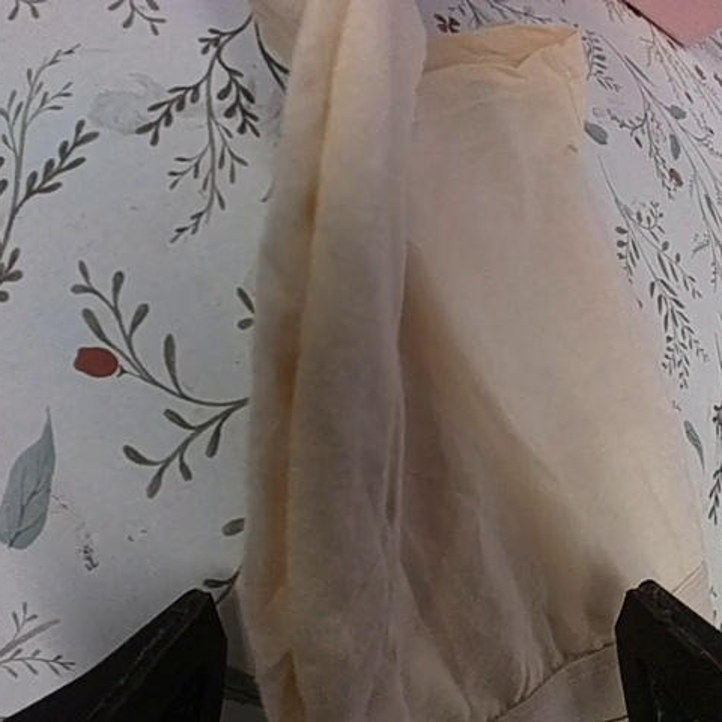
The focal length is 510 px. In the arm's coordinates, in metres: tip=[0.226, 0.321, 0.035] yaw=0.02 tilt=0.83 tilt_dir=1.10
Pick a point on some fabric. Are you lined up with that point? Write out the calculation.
Fabric: pixel (470, 477)
Spot straight below the gripper: (380, 601)
Gap right in the picture: about 0.028 m
Gap up in the picture: about 0.029 m
Picture right, in the arm's axes = (cos(yaw), sin(yaw)) = (cos(0.02), sin(0.02)) = (1.000, 0.020)
Picture up, in the arm's axes = (-sin(yaw), cos(yaw)) = (-0.020, 1.000)
Move = gap right * picture right + gap up * picture up = 0.028 * (1.000, 0.020) + 0.029 * (-0.020, 1.000) = (0.027, 0.030) m
Target = tip + move = (0.226, 0.321) + (0.027, 0.030) = (0.253, 0.351) m
Length of the move = sqrt(0.027^2 + 0.030^2) = 0.040 m
Lined up (within 0.02 m)? 0.040 >= 0.02, so no
